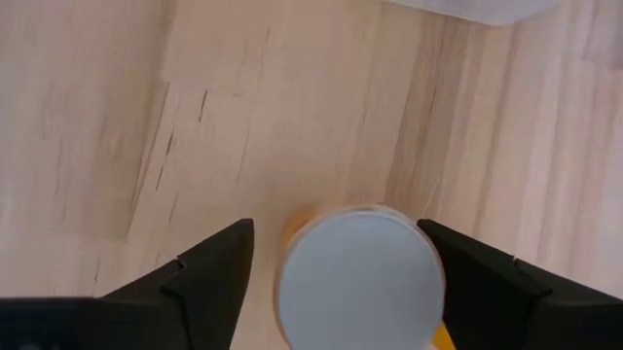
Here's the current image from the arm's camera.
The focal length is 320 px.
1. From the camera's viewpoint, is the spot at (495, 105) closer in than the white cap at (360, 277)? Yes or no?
no
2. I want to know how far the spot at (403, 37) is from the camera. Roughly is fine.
15 centimeters
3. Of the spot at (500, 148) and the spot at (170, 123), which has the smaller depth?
the spot at (170, 123)
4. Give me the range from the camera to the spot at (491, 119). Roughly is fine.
16 centimeters
